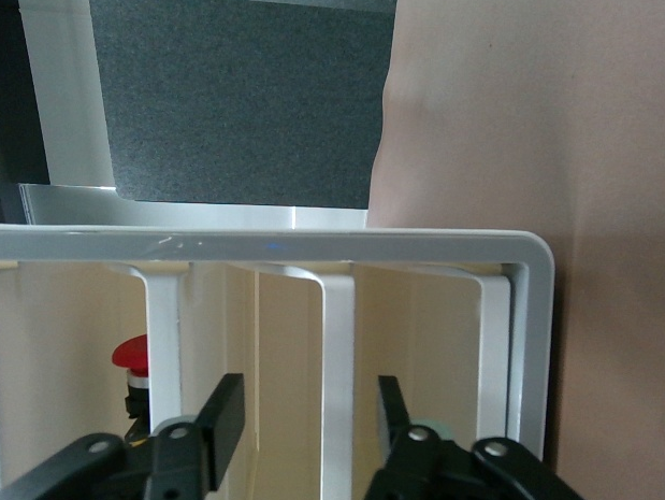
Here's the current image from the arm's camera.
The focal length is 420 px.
Between the spot at (411,173) and the spot at (597,258), which is further from where the shot was taken?
Farther: the spot at (411,173)
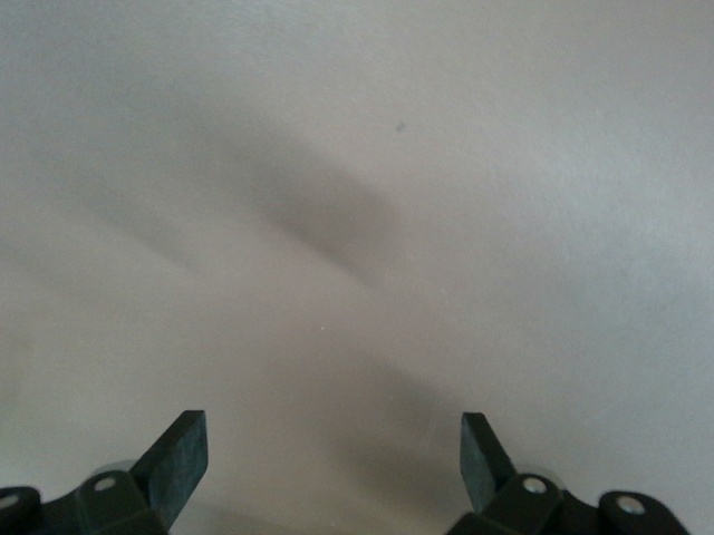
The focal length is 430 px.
Between the spot at (572,416) and the spot at (157,124), which is further from where the shot was taken?
Farther: the spot at (572,416)
